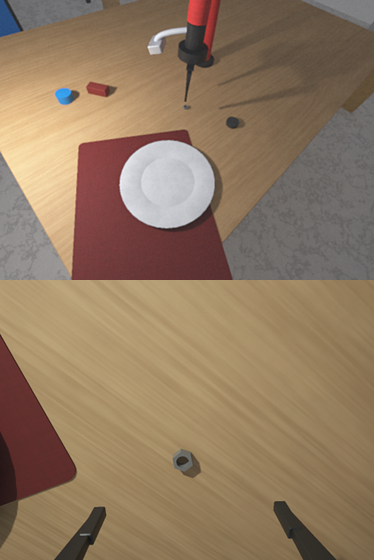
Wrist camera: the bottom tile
Comparing the surface at (352,507) and the surface at (174,306), the more distant object is the surface at (352,507).
In this image, the depth of the surface at (129,545) is roughly 25.1 cm.
The nut near (182,465) is at a depth of 22.1 cm.
From the lens, the surface at (271,388) is about 20.5 cm away.
Looking through the camera, the surface at (182,364) is about 20.1 cm away.
The estimated distance from the surface at (271,388) to the nut near (182,465) is 10.0 cm.
The range from the camera to the surface at (17,393) is 20.9 cm.
